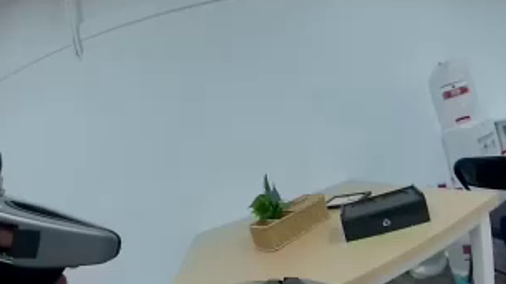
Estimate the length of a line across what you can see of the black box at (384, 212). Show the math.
Real size ≈ 23.8 cm
Opposite edges: (343, 223), (425, 202)
Size in pixels = √((425 - 343)² + (223 - 202)²) = 85 px
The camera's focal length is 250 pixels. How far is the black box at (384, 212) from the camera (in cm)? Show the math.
Distance = focal length · real size / size in pixels = 250 · 23.8 / 85 = 70.0 cm
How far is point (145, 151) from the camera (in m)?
1.323
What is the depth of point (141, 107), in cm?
132.2
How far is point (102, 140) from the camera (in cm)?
126.5
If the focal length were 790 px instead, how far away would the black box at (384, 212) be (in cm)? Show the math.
Distance = focal length · real size / size in pixels = 790 · 23.8 / 85 = 221.2 cm
